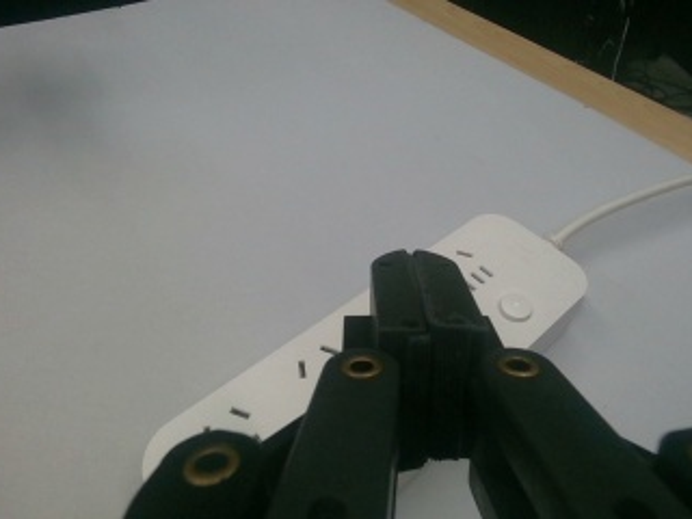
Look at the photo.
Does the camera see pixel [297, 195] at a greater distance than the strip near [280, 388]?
Yes

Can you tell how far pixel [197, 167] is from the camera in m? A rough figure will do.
0.32

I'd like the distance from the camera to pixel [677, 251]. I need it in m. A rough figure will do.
0.28

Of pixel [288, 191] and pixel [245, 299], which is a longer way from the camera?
pixel [288, 191]

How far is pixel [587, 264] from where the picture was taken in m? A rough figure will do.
0.27

